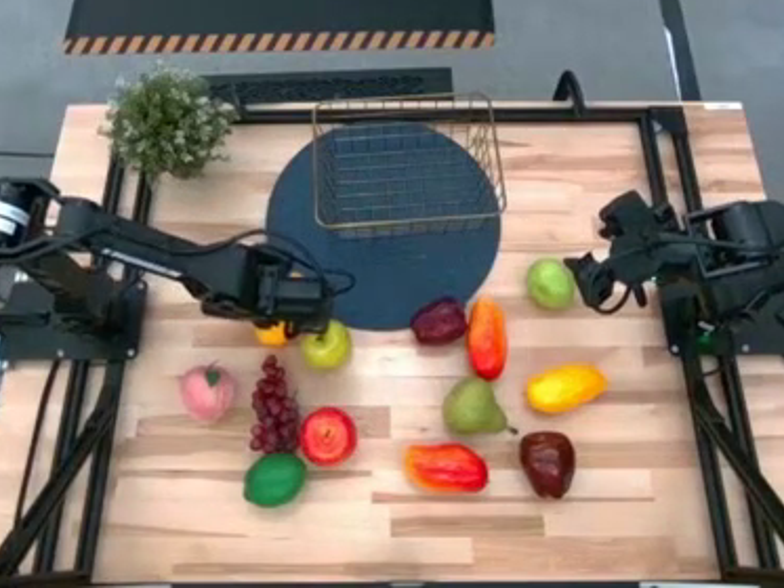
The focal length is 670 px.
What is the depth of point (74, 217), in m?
0.671
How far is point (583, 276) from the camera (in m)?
0.819
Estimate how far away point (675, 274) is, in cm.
73.1
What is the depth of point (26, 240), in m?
0.699
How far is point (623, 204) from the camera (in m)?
0.819
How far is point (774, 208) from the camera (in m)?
0.715
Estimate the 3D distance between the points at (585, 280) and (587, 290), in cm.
1.5
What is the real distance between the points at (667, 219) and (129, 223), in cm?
66.3
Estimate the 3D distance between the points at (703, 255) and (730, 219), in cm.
4.8
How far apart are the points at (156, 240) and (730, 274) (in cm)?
61.5
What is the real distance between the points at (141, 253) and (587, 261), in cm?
52.4
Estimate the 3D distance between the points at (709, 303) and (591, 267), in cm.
21.1
